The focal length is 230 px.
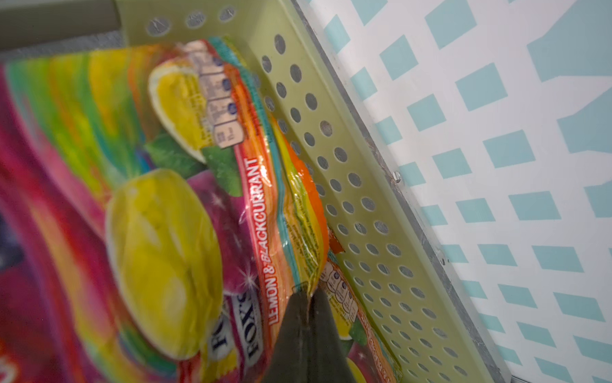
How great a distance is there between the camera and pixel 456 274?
0.334 meters

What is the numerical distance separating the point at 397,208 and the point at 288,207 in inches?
2.39

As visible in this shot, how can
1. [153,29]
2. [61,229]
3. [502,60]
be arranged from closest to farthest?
[61,229], [153,29], [502,60]

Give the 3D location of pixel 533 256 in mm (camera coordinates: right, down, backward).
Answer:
(250, 66, -254)

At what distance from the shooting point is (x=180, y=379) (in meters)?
0.081

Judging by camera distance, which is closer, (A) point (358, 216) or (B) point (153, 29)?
(B) point (153, 29)

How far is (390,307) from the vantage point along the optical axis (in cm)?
16.5

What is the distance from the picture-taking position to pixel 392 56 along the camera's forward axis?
0.766ft

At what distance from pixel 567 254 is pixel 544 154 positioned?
0.353ft

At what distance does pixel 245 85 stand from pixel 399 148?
0.782ft

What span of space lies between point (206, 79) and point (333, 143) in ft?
0.218

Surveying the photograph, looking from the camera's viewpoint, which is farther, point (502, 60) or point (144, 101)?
point (502, 60)

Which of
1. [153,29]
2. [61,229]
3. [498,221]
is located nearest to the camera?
[61,229]

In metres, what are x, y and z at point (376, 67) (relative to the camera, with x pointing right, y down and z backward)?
(0.079, -0.129, -0.250)

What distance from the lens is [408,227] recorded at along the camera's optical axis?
0.123 metres

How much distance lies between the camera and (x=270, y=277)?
0.302 ft

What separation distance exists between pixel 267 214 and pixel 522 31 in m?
0.228

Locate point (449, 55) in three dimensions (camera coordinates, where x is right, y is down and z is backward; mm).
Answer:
(130, -115, -202)

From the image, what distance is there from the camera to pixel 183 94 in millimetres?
79

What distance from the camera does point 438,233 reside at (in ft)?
1.041

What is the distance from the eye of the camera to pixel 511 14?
0.165m

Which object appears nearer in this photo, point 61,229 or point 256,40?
point 61,229
